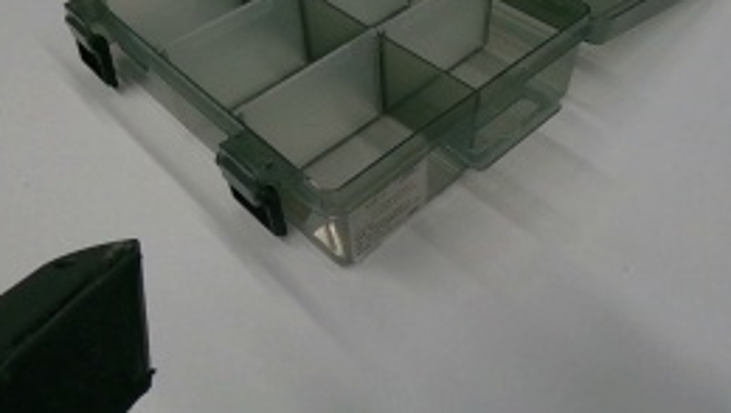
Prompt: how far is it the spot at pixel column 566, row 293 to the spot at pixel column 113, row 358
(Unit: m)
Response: 0.151 m

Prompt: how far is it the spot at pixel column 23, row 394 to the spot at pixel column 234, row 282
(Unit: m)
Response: 0.144 m

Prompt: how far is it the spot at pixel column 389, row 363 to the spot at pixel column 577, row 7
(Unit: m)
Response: 0.148 m

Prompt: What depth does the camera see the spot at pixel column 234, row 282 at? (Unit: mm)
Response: 207 mm

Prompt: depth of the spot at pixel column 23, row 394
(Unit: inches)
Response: 2.5 in

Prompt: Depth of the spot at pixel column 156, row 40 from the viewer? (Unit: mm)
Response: 272 mm

